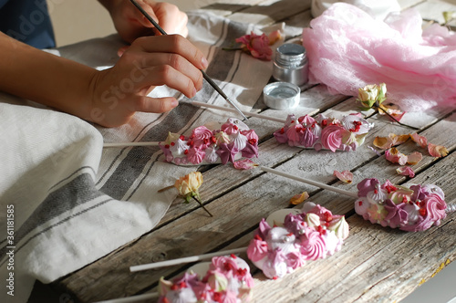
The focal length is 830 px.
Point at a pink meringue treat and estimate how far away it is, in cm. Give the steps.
Location: (296, 239)
Opposite edges: (249, 258), (345, 220)
Size in pixels = √((345 − 249)² + (258 − 220)²) = 103 px
True size ≈ 8.6 cm
Depth = focal length × true size / size in pixels = 830 × 8.6 / 103 = 69.3 cm
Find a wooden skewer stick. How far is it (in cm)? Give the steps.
Location: (185, 259)
Opposite edges: (129, 269), (246, 249)
Size in pixels = √((246 − 129)² + (269 − 249)²) = 119 px
True size ≈ 9.8 cm
Depth = focal length × true size / size in pixels = 830 × 9.8 / 119 = 68.4 cm
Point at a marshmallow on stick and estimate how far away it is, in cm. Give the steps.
Location: (316, 130)
Opposite edges: (191, 103), (365, 136)
Size in pixels = √((365 − 191)² + (136 − 103)²) = 177 px
True size ≈ 17.3 cm
Depth = focal length × true size / size in pixels = 830 × 17.3 / 177 = 81.1 cm
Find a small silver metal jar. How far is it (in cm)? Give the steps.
Location: (291, 64)
Opposite edges: (287, 43), (295, 84)
Size in pixels = √((295 − 287)² + (84 − 43)²) = 42 px
True size ≈ 4.7 cm
Depth = focal length × true size / size in pixels = 830 × 4.7 / 42 = 92.9 cm
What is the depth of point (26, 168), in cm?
76.6
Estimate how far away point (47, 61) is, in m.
0.87
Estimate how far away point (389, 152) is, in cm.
80.8
